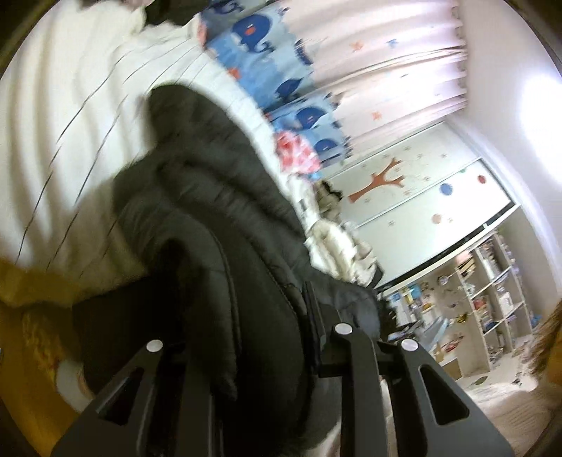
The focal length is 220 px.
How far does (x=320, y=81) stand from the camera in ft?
3.945

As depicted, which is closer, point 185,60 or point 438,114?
point 185,60

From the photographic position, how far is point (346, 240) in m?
1.056

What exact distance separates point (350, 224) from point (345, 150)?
0.670 meters

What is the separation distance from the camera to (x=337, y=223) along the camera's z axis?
1510 mm

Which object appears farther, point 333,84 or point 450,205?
point 450,205

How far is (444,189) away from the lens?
1.546m

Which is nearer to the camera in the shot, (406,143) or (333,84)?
(333,84)

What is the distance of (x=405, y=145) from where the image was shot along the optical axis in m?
1.828

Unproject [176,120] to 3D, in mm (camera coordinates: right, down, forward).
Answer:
(-144, -157, 241)

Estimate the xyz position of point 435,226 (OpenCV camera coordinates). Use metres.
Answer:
(1.332, -0.080, 1.525)

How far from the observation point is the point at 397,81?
3.799 feet

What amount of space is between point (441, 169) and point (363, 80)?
1157mm

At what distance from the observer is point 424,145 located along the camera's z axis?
5.671ft

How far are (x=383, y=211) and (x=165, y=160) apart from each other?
1.910 metres

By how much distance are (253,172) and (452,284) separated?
2.219 meters

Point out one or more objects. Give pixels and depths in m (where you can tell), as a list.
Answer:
- tree-decal wardrobe [403, 183]: 1.759 m
- black puffer jacket [210, 229]
- white striped bed sheet [70, 105]

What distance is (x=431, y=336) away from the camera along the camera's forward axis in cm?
102.5
